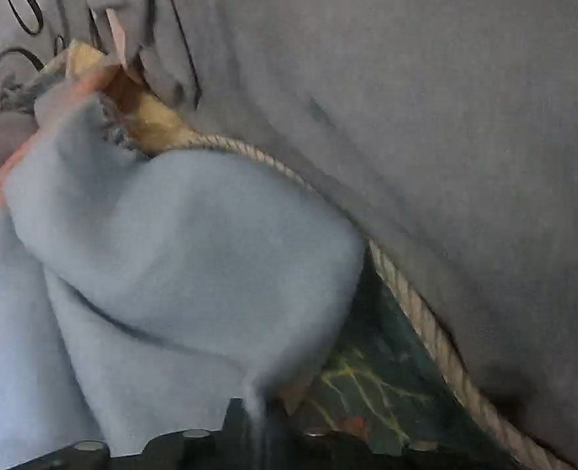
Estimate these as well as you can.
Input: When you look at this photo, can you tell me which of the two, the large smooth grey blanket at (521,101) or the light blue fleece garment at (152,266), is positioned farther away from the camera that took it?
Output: the light blue fleece garment
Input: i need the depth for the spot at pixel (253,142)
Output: 0.277 m
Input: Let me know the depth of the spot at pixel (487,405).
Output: 0.151 m
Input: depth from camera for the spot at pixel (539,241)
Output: 0.102 m
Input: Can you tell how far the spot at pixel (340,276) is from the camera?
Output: 0.192 m
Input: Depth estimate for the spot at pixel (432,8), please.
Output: 0.111 m
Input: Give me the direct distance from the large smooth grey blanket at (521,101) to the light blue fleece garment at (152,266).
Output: 0.148 m
